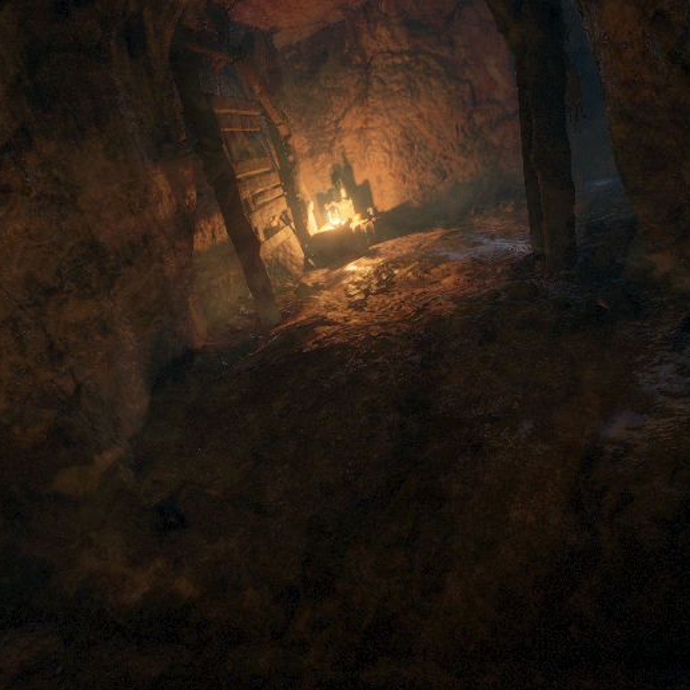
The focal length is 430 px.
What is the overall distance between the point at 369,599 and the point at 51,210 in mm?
4160

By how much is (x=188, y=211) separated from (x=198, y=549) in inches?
176

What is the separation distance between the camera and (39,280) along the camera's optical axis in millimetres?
3680

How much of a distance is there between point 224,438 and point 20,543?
1.58m

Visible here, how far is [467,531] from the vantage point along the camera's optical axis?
2.47 metres

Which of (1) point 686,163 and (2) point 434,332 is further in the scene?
(2) point 434,332

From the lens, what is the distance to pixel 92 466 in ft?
10.9

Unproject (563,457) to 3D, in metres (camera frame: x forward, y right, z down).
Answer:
(2.74, 1.36, 0.69)

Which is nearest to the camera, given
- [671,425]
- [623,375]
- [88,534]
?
[671,425]

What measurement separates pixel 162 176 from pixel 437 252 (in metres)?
4.44

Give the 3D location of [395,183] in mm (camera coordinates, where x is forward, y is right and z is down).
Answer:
(9873, 1190, -3823)

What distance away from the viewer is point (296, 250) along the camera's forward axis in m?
8.63

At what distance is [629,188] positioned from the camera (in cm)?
419

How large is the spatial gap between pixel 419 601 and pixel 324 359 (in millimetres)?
2721

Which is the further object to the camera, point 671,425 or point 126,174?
point 126,174

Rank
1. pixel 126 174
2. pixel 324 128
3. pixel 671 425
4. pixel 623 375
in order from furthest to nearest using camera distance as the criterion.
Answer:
pixel 324 128, pixel 126 174, pixel 623 375, pixel 671 425

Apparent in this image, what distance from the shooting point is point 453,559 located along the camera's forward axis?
2.37 metres

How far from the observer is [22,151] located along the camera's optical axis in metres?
3.58

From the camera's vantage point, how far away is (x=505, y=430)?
10.1 ft

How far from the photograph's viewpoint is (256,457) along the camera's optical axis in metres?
3.59

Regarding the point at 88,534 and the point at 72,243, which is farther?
the point at 72,243

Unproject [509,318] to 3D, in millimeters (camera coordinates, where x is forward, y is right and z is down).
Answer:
(4344, 1654, -282)

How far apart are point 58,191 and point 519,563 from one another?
4.80 m
